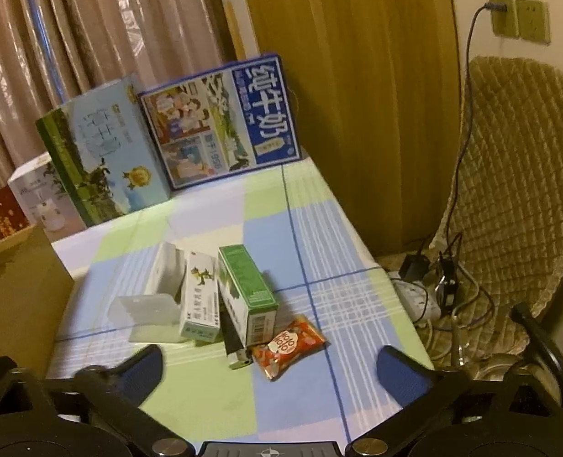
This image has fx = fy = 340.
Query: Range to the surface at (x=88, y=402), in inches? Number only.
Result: 2.6
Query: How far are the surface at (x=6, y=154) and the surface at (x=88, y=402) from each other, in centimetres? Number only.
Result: 186.8
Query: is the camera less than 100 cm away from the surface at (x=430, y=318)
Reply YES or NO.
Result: YES
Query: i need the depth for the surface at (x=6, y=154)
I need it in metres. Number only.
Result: 1.291
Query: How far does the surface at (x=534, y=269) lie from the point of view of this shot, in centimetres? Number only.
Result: 54.0
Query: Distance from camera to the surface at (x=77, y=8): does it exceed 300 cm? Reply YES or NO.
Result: NO
